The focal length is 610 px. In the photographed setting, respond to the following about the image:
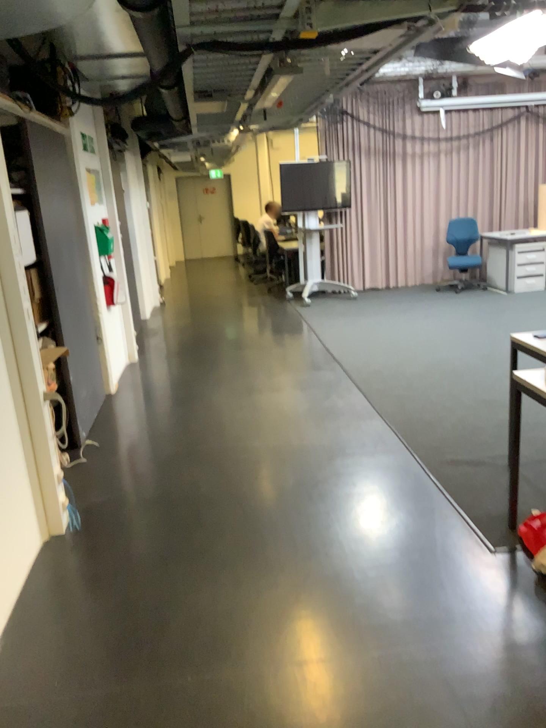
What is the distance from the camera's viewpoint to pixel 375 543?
2754 millimetres

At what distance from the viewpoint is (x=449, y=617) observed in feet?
7.41

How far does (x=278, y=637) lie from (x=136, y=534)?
1.03m

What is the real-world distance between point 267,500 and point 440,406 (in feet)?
5.60

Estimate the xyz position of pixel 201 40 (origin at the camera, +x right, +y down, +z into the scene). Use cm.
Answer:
(-26, -119, 229)

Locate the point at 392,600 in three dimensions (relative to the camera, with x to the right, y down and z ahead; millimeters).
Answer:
(469, 949, 2371)

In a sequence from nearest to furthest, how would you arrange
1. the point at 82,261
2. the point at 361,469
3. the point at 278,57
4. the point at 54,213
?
the point at 278,57 < the point at 361,469 < the point at 54,213 < the point at 82,261

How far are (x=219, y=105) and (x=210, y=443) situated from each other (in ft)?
7.09

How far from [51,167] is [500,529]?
3.47 meters

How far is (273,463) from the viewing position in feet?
12.0

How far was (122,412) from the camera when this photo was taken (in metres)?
4.68

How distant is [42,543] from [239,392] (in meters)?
2.33

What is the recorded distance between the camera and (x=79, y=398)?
4.00m

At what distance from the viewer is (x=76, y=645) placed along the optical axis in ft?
7.36

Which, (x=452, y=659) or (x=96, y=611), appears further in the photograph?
(x=96, y=611)

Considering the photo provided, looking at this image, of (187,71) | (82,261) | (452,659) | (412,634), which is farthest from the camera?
(82,261)

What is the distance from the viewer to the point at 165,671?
209cm

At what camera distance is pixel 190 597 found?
2467mm

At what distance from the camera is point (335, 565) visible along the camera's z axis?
2.61 metres

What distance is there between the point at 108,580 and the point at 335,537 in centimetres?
103

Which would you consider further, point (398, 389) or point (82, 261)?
point (398, 389)

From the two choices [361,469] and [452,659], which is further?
[361,469]

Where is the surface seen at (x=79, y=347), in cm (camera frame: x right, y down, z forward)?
(-129, -6, 409)
